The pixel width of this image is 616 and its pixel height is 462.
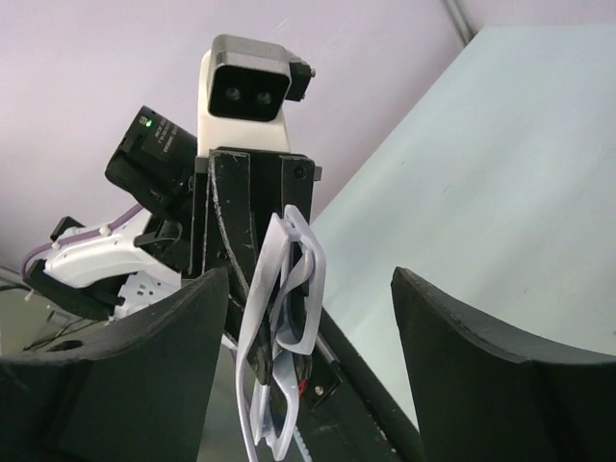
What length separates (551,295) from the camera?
47.2cm

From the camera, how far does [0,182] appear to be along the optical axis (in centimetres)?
65.2

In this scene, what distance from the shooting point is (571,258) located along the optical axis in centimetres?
47.8

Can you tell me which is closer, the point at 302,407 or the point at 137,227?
the point at 137,227

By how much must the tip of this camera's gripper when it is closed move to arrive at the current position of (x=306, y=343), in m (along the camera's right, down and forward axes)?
(-0.001, 0.031, 0.016)

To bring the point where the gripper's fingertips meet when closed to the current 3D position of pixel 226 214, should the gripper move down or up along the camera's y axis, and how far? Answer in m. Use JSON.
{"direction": "up", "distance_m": 0.027}

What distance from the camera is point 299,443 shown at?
598 millimetres

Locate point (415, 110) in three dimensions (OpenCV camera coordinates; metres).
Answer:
(0.235, -0.282, 0.857)

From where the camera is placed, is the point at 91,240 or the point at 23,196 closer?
the point at 91,240

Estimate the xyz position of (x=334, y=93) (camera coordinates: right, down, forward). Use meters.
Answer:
(0.049, -0.309, 0.830)

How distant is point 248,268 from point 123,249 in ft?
0.80

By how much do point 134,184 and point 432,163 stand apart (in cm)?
58.6

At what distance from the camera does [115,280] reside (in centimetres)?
49.5

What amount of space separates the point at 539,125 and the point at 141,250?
62.7 cm

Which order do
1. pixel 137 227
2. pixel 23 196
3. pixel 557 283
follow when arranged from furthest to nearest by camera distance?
pixel 23 196
pixel 557 283
pixel 137 227

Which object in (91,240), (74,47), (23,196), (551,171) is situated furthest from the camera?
(23,196)

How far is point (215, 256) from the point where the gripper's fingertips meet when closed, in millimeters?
91

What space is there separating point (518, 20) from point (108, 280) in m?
0.90

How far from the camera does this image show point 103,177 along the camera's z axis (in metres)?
0.71

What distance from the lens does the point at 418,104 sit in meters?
0.86

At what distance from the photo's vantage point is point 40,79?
617 millimetres

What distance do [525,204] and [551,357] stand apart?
0.57 metres

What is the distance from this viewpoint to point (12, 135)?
0.63 meters

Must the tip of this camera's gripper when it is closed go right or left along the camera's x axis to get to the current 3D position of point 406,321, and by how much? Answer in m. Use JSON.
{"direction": "right", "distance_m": 0.034}

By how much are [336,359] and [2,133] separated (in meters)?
0.68

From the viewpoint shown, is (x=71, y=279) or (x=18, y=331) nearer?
(x=71, y=279)

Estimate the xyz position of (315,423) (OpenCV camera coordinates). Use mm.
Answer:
(5, 303, 599)
